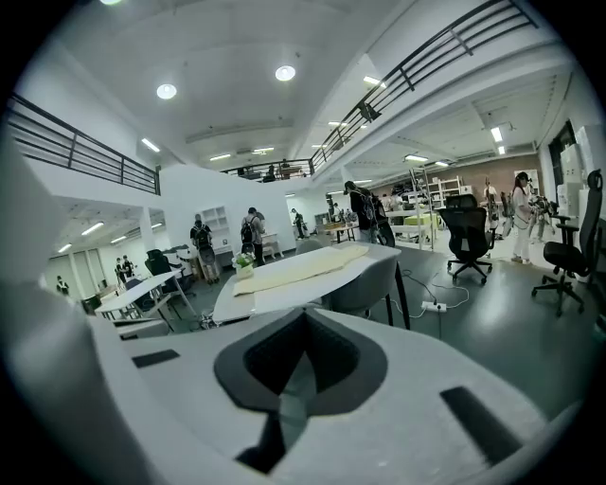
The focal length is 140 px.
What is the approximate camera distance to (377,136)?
8.367ft

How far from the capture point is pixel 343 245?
1.288m

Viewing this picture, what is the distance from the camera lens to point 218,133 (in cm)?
542.6

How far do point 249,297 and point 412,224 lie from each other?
13.930ft

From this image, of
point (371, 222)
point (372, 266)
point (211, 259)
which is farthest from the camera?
point (211, 259)

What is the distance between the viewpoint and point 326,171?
5.058m

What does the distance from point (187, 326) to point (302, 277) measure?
6.685 ft

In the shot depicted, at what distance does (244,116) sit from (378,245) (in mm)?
7504

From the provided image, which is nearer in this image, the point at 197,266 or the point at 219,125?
the point at 197,266

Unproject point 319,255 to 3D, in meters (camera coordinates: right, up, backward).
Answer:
(0.130, -0.149, -1.182)

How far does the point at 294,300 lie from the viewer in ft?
1.935

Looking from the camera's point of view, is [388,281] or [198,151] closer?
[388,281]

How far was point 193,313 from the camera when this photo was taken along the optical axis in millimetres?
1730

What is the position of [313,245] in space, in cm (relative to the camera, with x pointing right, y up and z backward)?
(11.3, -9.5, -161.6)

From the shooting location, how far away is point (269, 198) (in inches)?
175.82

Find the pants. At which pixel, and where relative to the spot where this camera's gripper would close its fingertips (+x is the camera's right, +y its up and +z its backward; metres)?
[303,263], offset (0.003, -0.142, -0.935)

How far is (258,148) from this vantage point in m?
7.736

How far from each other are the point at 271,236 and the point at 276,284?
3.544 metres
